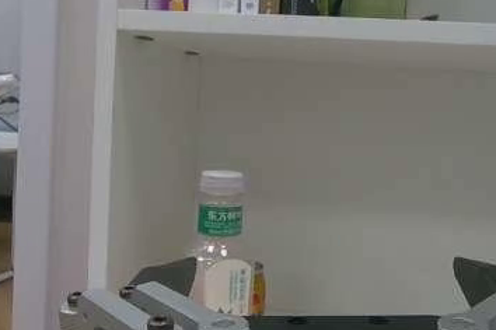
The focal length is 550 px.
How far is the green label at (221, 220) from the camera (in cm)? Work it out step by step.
Real size ≈ 3.9 cm
Edge pixels: (198, 220), (241, 220)
Apparent size = 241 − 198 = 43 px
Distance from the camera = focal length × real size ÷ apparent size = 550 × 3.9 ÷ 43 = 49.9 cm
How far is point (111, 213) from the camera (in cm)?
50.1
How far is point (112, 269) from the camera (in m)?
0.51
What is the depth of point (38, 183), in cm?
77.1
